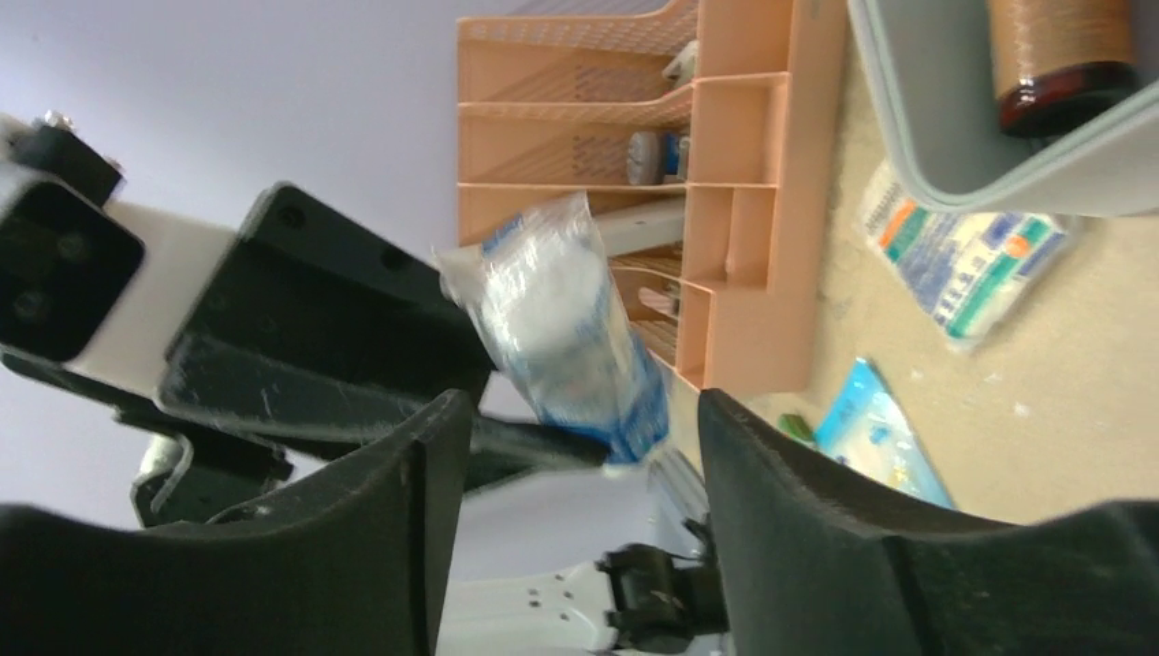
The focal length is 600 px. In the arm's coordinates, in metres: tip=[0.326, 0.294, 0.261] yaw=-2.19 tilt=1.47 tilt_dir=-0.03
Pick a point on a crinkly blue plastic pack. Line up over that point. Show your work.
Crinkly blue plastic pack: at (867, 438)
Going straight down, the gripper lands at: (584, 398)
Error right in the image ≈ -0.211 m, ignoring height (the point only appears right of the landing spot because of the viewpoint)
Error up in the image ≈ -0.033 m
Image right, in the arm's axes = (cos(yaw), sin(yaw)) = (cos(-2.19), sin(-2.19)) = (-0.580, -0.814)
Image up, in the arm's axes = (-sin(yaw), cos(yaw)) = (0.814, -0.580)
Move = error right × image right + error up × image up = -0.211 × (-0.580, -0.814) + (-0.033) × (0.814, -0.580) = (0.096, 0.191) m
Goal = tip + move = (0.326, 0.294) + (0.096, 0.191) = (0.422, 0.485) m
Distance to move = √(0.096² + 0.191²) = 0.214 m
Already lined up (within 0.02 m)? 0.214 ≥ 0.02, so no
